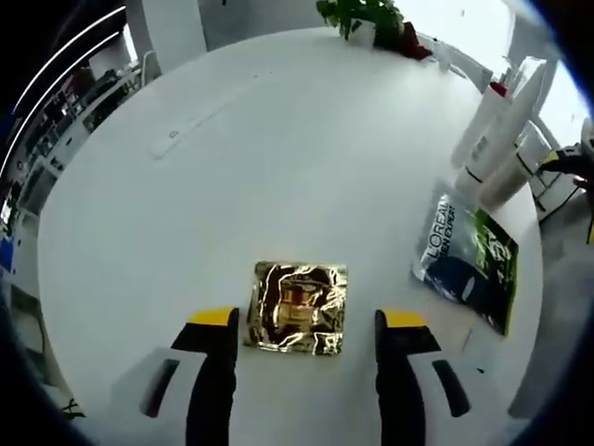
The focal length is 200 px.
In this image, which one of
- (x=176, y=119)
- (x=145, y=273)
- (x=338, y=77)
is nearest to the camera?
(x=145, y=273)

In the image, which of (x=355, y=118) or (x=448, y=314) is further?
(x=355, y=118)

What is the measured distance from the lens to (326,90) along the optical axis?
26.0 cm

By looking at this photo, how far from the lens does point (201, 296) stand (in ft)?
0.409

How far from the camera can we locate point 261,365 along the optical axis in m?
0.103

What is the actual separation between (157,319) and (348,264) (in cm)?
16.0

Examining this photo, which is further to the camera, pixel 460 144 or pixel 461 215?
pixel 460 144

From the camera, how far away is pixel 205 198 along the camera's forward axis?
16.5 centimetres

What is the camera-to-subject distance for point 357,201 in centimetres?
16.1

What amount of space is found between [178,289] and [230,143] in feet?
0.525

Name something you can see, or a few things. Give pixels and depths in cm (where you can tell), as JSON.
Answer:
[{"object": "table", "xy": [186, 232], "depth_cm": 14.9}, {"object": "upright bottles", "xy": [492, 139]}, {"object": "sachet", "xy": [467, 256], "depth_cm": 12.9}]

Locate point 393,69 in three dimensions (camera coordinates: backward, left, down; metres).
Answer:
(-0.366, -0.250, -0.416)

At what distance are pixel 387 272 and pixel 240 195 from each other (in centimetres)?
13.5

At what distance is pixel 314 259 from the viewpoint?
0.454ft

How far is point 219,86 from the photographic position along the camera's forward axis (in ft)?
0.952

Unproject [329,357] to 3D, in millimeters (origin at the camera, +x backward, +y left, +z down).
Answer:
(-106, -19, 88)

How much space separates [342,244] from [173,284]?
13.8cm

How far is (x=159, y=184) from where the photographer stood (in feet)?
0.577
